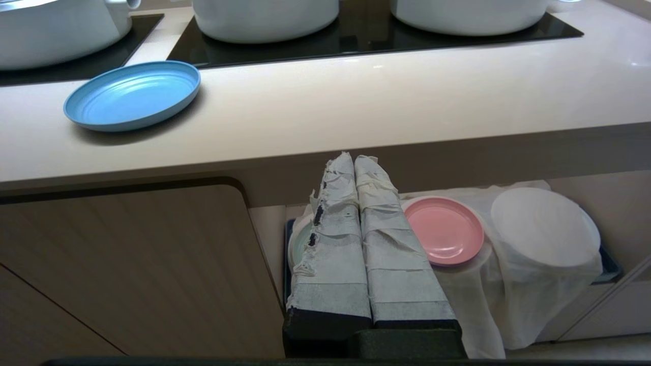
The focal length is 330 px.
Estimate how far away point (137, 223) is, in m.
0.47
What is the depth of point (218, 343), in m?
0.78
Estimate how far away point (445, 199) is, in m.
0.86
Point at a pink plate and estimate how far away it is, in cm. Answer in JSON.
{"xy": [443, 231], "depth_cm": 80.7}
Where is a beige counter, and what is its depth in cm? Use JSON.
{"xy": [356, 112], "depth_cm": 46.8}
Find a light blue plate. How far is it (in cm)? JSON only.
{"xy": [132, 95], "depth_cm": 53.2}
